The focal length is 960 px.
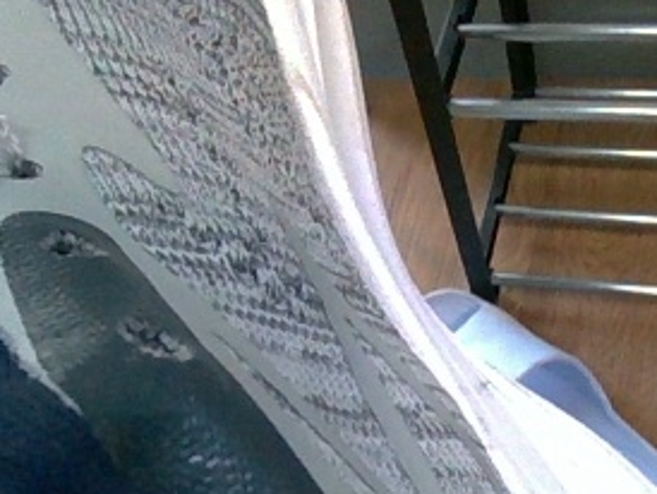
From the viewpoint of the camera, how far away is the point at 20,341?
0.072 metres

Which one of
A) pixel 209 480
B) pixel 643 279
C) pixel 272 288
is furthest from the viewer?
pixel 643 279

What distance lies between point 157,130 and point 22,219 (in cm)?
2.5

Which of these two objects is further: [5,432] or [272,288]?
[272,288]

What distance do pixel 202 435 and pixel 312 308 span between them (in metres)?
0.031

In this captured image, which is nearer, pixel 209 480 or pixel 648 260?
pixel 209 480

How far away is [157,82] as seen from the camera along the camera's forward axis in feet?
0.366

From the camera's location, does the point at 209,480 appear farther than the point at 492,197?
No

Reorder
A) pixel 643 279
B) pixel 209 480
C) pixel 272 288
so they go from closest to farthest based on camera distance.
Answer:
pixel 209 480 → pixel 272 288 → pixel 643 279

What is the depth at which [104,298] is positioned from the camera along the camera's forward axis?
0.260 feet

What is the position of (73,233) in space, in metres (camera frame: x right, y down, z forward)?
(-0.022, -0.001, 0.085)

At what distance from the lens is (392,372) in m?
0.100

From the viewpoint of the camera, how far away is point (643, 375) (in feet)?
2.095

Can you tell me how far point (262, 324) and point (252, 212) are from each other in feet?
0.058

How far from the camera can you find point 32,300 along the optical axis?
0.076 m

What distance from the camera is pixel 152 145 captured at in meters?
0.102

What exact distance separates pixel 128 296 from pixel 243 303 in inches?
0.54

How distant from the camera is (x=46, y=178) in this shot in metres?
0.089

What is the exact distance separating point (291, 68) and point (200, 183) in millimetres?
55

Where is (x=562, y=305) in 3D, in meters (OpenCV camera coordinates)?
(0.172, 0.043, 0.693)

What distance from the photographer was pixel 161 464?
67mm

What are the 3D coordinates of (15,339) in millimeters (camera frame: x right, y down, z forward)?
(-23, 7, 72)
